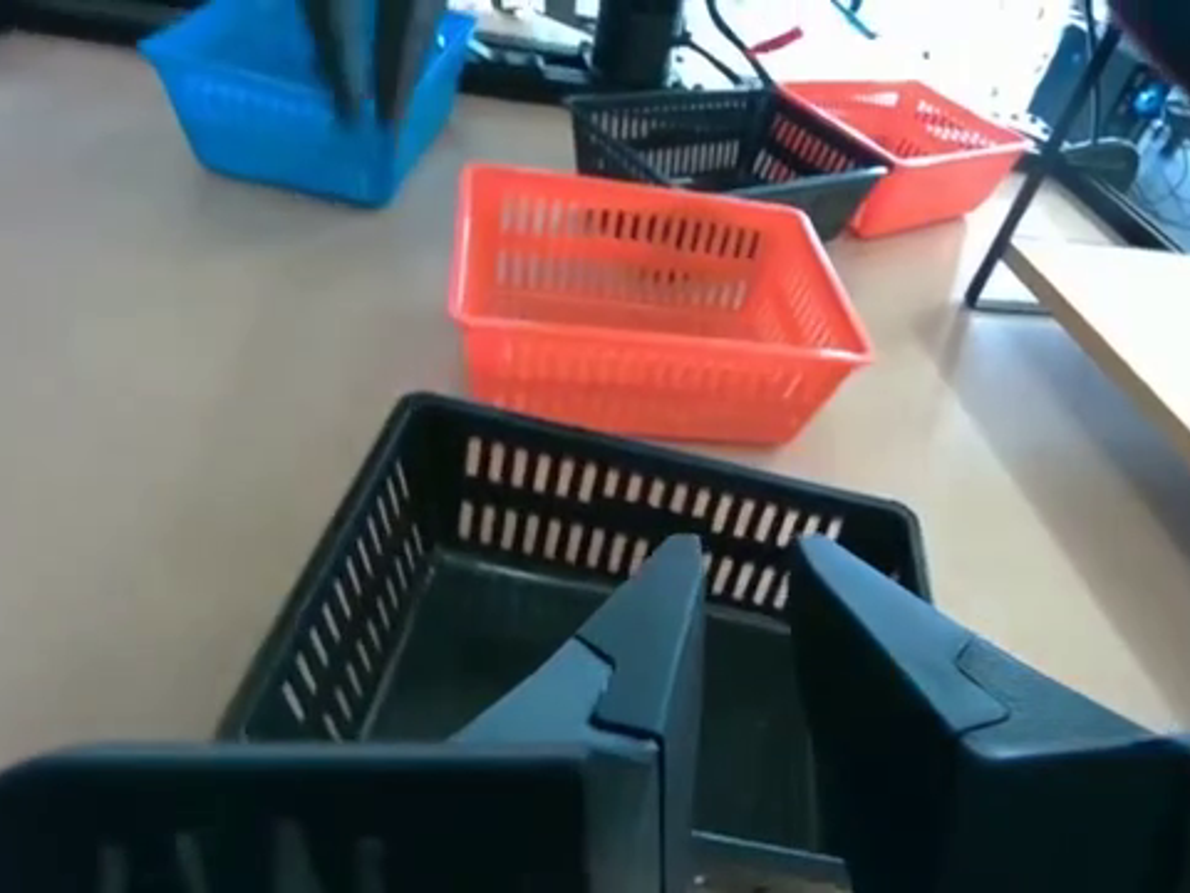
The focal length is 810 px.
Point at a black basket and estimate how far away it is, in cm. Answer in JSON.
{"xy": [744, 145], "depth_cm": 52.5}
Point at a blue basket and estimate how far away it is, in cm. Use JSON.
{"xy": [249, 97], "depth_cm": 35.9}
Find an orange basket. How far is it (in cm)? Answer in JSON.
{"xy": [650, 306], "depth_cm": 39.8}
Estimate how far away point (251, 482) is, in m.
0.269
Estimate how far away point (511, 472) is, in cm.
25.0
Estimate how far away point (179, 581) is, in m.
0.237
